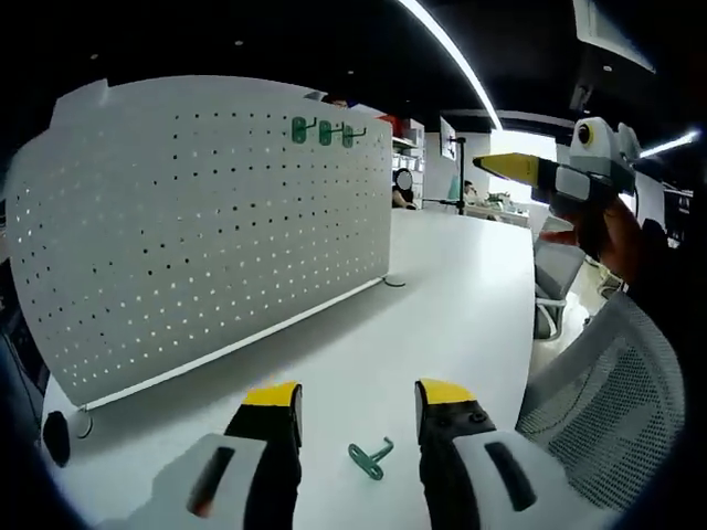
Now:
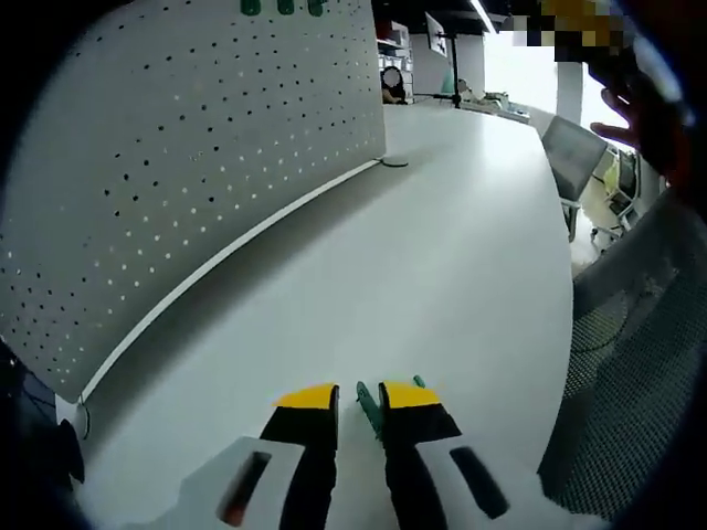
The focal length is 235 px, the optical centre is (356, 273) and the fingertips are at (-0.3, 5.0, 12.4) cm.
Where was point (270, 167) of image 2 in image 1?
[282, 285]
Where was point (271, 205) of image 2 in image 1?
[280, 315]
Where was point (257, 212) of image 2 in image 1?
[268, 319]
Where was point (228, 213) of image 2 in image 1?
[244, 316]
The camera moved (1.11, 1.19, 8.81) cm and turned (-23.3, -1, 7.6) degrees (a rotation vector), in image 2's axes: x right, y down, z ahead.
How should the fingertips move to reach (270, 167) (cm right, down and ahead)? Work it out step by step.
Same point in image 1: (282, 285)
Lens distortion: too large to triangulate
Estimated depth ≈ 26.0 cm
Right of the camera ≈ -10.9 cm
Down from the camera ≈ -13.4 cm
Offset = (right, down, depth) − fingertips = (-10.9, -13.4, 26.0) − (-0.3, 5.0, 12.4) = (-10.6, -18.4, 13.6) cm
Between the fingers? no
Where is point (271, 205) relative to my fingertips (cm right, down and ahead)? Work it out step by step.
Same point in image 1: (280, 315)
Lens distortion: too large to triangulate
Estimated depth ≈ 28.8 cm
Right of the camera ≈ -11.3 cm
Down from the camera ≈ -9.0 cm
Offset = (right, down, depth) − fingertips = (-11.3, -9.0, 28.8) − (-0.3, 5.0, 12.4) = (-11.0, -14.0, 16.4) cm
Between the fingers? no
